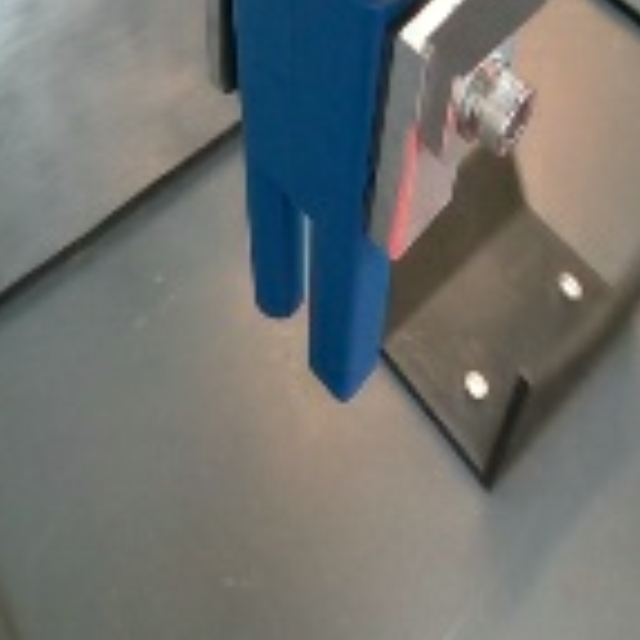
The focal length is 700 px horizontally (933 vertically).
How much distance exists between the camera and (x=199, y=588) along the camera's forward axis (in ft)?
1.056

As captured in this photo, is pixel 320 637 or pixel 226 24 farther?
pixel 320 637

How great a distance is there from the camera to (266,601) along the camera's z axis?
32.1 centimetres

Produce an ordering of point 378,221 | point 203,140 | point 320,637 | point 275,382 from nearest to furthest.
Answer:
point 378,221
point 320,637
point 275,382
point 203,140

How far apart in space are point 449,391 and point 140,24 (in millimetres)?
239

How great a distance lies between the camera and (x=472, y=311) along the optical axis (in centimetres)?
38.6

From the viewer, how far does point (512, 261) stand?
1.318 ft

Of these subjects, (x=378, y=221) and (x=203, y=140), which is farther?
(x=203, y=140)

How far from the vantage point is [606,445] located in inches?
14.27

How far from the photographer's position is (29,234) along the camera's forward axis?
15.01 inches

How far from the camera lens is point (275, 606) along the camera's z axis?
1.051 feet

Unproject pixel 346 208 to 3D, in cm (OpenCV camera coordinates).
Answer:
(0.5, -1.7, 13.7)

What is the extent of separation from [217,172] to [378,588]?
0.214 meters

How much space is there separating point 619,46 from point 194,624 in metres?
0.407

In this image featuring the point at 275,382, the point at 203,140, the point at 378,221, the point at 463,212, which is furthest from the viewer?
the point at 203,140

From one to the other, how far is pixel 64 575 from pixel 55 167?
169 millimetres

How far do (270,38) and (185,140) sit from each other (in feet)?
1.006

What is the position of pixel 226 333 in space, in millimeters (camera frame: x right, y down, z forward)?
(-52, 5, 382)

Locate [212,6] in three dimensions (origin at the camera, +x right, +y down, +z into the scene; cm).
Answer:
(-2.2, -4.8, 13.9)

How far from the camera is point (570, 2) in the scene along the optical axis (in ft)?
1.704

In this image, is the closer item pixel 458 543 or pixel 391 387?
pixel 458 543

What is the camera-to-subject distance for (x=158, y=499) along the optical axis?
1.114 ft
